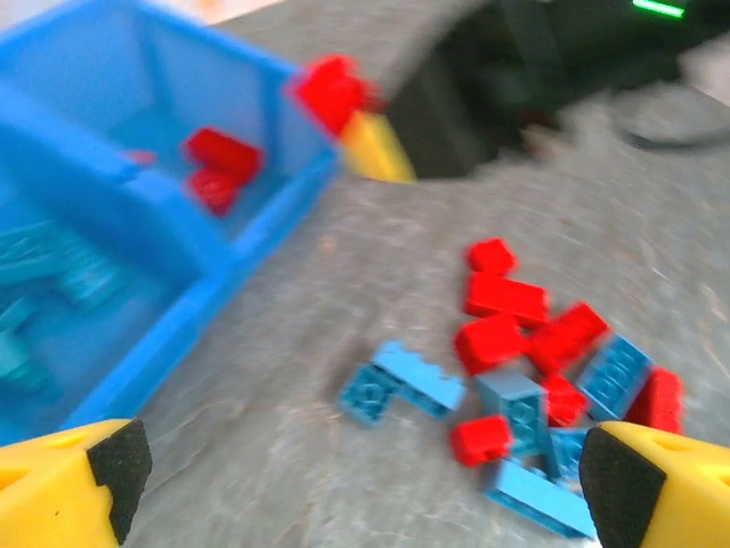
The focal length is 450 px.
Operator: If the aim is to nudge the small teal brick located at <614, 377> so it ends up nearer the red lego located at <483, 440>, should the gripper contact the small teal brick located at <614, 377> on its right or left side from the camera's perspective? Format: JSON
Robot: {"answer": "right"}
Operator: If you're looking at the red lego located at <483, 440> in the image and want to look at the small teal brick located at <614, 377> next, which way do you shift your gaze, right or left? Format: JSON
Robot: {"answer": "right"}
